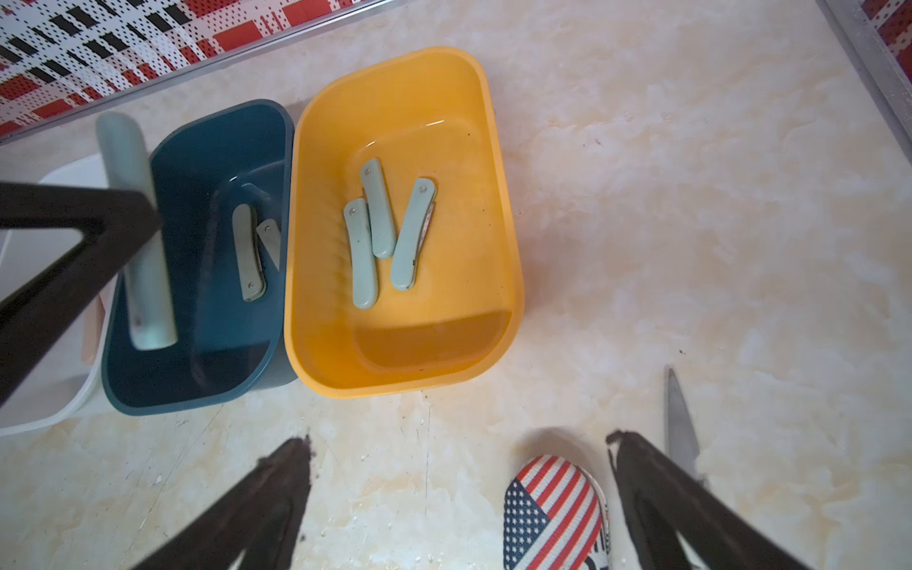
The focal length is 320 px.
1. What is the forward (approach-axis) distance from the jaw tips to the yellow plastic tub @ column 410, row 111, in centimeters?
27.4 cm
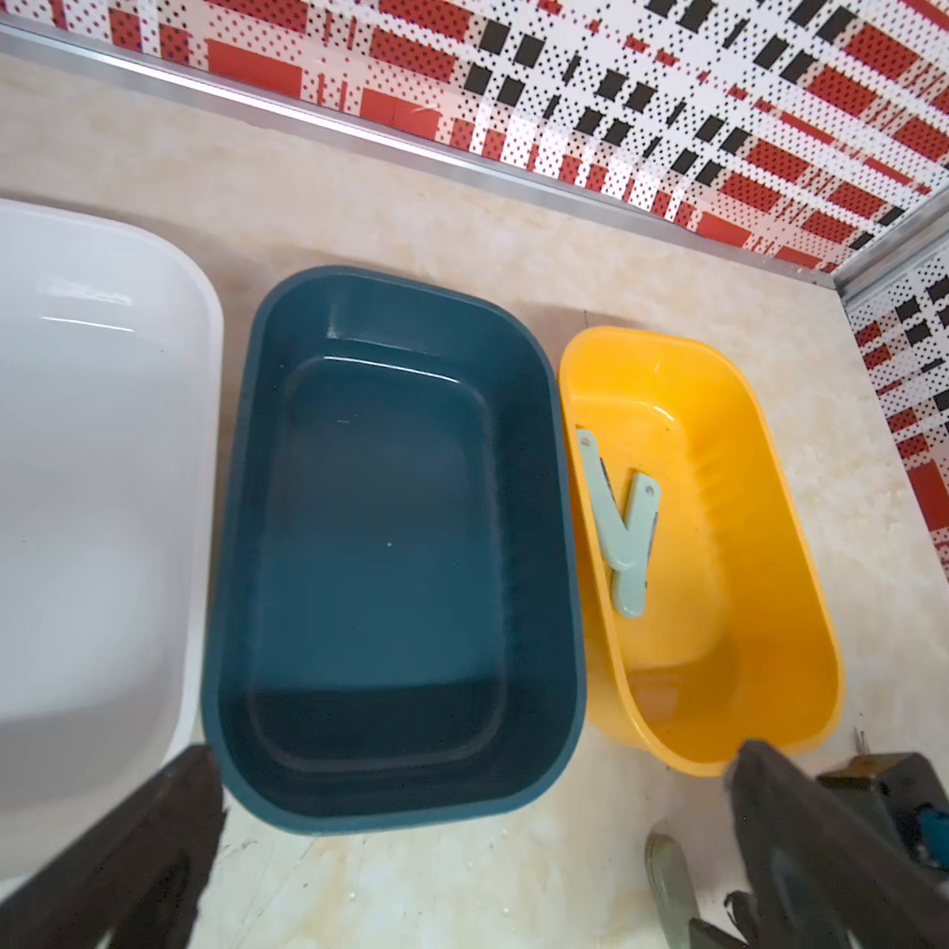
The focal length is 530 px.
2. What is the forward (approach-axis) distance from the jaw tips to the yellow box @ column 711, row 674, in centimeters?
19.7 cm
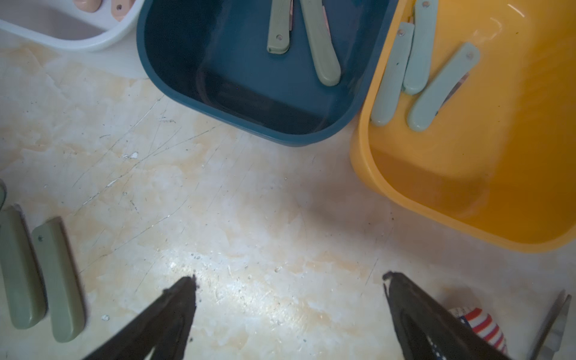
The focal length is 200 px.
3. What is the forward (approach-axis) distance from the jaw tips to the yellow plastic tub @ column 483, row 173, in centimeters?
11.8 cm
